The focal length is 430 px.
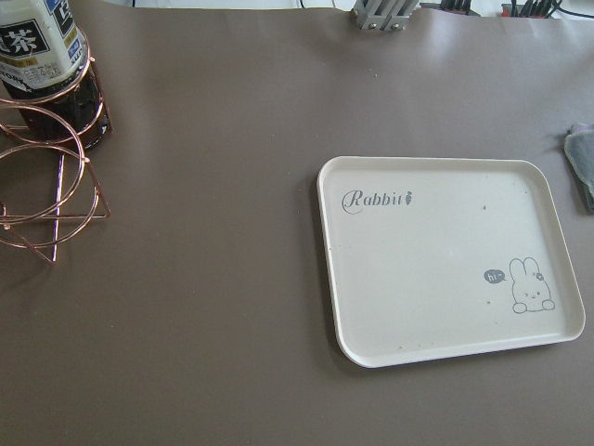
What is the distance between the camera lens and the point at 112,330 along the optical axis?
37.1 centimetres

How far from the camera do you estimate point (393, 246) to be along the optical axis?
0.467 m

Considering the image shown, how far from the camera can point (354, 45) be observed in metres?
0.539

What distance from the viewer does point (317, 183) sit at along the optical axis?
1.488ft

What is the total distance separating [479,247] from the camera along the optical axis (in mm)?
498

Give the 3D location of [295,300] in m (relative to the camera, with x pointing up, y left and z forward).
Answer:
(-0.073, 0.002, 0.422)

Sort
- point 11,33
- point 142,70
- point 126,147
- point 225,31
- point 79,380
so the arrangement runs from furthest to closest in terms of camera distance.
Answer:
point 225,31, point 142,70, point 126,147, point 79,380, point 11,33

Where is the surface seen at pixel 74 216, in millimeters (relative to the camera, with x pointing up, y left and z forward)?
(9, 199, 386)

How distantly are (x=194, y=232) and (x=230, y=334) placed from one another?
102 millimetres

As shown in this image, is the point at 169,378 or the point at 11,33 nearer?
the point at 11,33

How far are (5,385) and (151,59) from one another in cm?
33.3

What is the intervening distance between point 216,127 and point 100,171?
12.3 centimetres

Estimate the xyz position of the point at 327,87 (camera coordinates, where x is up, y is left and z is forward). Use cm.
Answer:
(16.2, -3.5, 50.8)

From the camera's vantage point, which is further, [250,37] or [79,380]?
[250,37]

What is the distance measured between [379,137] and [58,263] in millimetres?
358

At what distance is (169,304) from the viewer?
15.34 inches

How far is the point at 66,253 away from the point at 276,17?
1.168ft

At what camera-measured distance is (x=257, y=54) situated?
1.628 ft

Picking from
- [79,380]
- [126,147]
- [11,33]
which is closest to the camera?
[11,33]

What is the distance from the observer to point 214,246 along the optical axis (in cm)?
41.7

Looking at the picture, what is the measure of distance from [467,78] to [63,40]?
48.4 cm

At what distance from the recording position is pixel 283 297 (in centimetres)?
41.9

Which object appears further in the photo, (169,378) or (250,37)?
(250,37)
